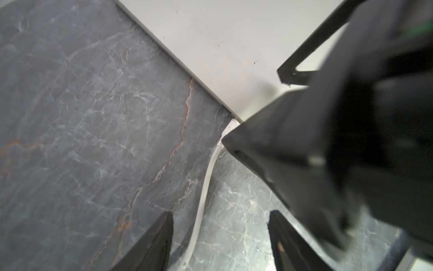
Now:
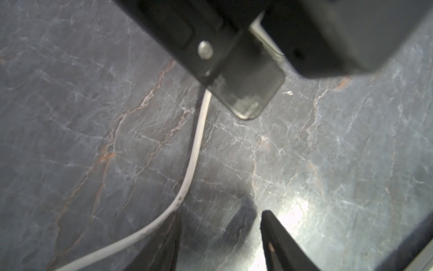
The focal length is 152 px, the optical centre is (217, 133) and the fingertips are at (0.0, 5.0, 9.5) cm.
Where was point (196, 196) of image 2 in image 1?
[199, 257]
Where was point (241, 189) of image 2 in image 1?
[235, 248]
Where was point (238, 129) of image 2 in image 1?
[232, 195]
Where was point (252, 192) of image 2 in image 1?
[244, 251]
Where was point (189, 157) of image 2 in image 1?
[193, 222]
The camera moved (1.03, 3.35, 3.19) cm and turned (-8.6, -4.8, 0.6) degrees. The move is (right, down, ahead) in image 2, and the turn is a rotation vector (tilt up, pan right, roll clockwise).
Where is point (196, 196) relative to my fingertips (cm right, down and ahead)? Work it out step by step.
Match in image 1: (199, 257)
Lens distortion: small, but non-square pixels can throw off triangulation
Estimated depth ≈ 10.0 cm
Right of the camera ≈ -1.3 cm
Down from the camera ≈ 3.8 cm
Offset = (right, down, depth) - fingertips = (-1.3, 3.8, 10.0) - (0.0, 5.0, 9.5) = (-1.3, -1.2, 0.5) cm
Would closing now pinch that exact spot? maybe
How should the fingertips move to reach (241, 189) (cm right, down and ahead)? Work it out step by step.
Match in image 1: (235, 248)
Lens distortion: small, but non-square pixels can throw off triangulation
Estimated depth ≈ 10.3 cm
Right of the camera ≈ 1.6 cm
Down from the camera ≈ 3.5 cm
Offset = (right, down, depth) - fingertips = (1.6, 3.5, 10.3) - (0.0, 5.0, 9.5) = (1.6, -1.5, 0.8) cm
Would closing now pinch that exact spot? maybe
